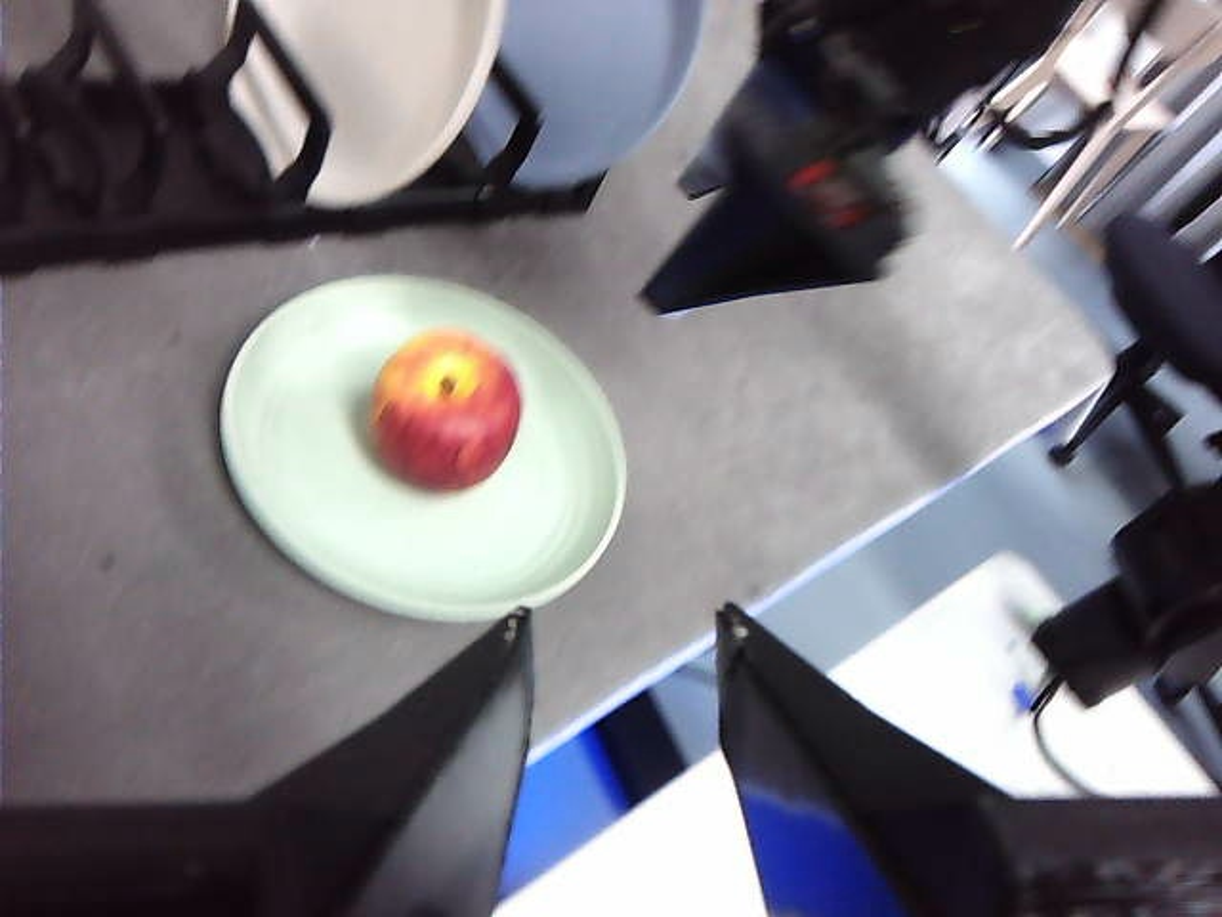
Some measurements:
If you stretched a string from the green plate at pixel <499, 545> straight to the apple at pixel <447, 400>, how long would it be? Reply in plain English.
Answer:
About 8.5 cm, straight-line.
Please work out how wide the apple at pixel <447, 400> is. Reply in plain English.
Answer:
6.7 cm
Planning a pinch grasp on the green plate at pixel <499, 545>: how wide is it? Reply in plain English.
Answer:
Best guess: 19.9 cm.
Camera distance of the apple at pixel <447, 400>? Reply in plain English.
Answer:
It's about 39.3 cm away.
